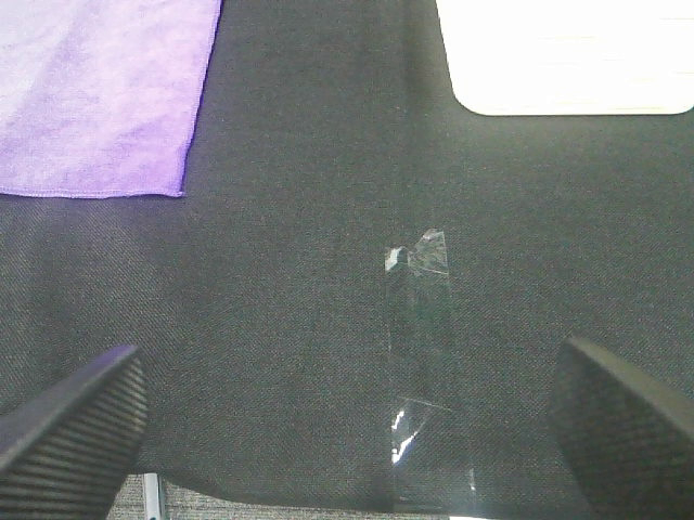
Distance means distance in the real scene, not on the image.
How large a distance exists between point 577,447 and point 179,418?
0.268 metres

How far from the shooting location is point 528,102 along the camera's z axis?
472 millimetres

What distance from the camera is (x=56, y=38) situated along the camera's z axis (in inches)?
20.18

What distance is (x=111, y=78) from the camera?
48.5cm

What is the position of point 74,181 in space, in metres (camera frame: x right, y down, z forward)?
(-0.212, -0.047, 0.425)

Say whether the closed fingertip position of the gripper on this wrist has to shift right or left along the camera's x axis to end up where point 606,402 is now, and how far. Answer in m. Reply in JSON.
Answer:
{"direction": "right", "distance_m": 0.047}

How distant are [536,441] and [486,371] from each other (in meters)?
0.048

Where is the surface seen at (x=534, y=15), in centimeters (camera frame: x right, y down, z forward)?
(18.3, -22.2, 53.7)

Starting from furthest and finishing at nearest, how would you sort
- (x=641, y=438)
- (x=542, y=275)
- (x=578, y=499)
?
(x=542, y=275)
(x=578, y=499)
(x=641, y=438)

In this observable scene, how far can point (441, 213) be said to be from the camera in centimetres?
40.8

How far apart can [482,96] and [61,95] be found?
36.4cm

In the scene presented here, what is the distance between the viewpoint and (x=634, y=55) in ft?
1.659

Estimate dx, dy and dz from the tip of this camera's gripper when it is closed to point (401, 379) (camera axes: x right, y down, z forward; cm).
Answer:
(3.4, 5.5, 21.8)

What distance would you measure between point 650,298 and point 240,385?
27.7 centimetres

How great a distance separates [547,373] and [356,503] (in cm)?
14.1

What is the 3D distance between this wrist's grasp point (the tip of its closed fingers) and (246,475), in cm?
22.2

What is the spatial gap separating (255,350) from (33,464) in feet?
0.893

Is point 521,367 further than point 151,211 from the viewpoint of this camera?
No

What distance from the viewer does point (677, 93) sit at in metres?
0.479

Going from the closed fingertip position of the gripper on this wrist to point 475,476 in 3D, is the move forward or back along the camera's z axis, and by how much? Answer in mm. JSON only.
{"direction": "forward", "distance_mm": 188}

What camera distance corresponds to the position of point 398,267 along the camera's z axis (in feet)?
1.254

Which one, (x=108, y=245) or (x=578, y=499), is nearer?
(x=578, y=499)

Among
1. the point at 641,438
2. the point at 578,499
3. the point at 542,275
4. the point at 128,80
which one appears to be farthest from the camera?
the point at 128,80

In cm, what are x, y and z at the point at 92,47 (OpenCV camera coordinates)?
(-23.5, -18.0, 50.6)

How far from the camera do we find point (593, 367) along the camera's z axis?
103mm

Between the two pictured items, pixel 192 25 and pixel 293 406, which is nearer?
pixel 293 406

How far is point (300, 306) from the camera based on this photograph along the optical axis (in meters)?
0.366
